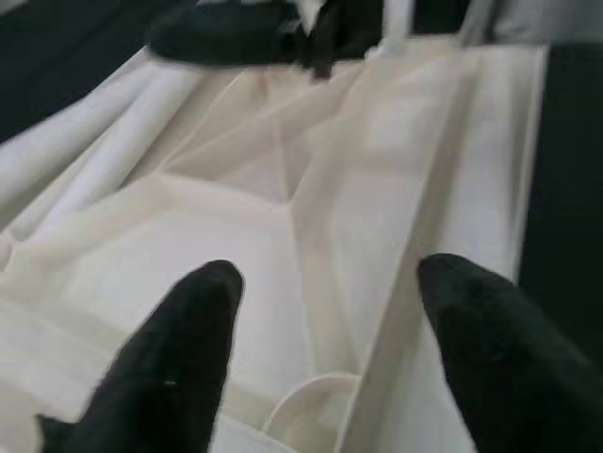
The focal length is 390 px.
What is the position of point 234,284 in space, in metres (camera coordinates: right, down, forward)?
(-0.017, 0.014, 0.093)

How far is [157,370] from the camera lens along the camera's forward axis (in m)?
0.061

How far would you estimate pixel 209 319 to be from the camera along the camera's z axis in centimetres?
7.8

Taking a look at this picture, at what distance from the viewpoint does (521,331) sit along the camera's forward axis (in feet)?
0.209

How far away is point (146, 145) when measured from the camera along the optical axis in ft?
0.872

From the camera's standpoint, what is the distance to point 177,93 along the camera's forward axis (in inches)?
10.96

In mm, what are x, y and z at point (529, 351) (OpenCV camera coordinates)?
(36, 20, 61)

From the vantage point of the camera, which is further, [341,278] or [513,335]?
[341,278]

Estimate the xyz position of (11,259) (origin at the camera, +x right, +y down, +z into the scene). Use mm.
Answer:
(-176, 19, 229)

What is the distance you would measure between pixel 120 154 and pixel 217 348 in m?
0.223

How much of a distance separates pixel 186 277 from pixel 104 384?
0.031 m

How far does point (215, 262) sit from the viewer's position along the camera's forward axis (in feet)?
0.321

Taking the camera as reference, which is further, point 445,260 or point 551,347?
point 445,260

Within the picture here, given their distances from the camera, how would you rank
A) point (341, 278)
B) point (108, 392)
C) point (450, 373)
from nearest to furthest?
point (108, 392)
point (450, 373)
point (341, 278)

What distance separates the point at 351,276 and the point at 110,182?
173mm

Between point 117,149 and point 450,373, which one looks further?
point 117,149

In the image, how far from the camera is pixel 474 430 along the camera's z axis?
71mm

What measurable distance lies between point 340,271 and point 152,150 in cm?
17.1

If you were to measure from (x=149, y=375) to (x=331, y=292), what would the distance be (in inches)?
5.11

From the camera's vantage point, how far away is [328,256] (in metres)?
0.199

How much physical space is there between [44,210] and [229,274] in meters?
0.210

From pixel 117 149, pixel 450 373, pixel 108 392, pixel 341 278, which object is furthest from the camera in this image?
pixel 117 149

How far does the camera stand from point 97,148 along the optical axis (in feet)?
0.863
